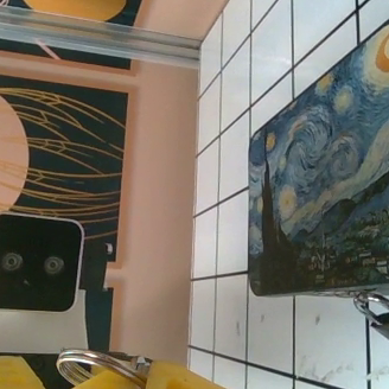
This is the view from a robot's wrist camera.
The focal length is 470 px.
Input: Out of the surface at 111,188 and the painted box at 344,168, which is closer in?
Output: the painted box at 344,168
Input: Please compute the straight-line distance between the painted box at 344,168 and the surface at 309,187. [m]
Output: about 0.035 meters
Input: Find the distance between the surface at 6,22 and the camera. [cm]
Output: about 78.6 centimeters
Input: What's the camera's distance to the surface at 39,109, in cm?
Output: about 79.0 centimeters
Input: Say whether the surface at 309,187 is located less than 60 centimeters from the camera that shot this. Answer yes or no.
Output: yes
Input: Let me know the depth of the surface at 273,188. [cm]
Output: about 34.2 centimeters
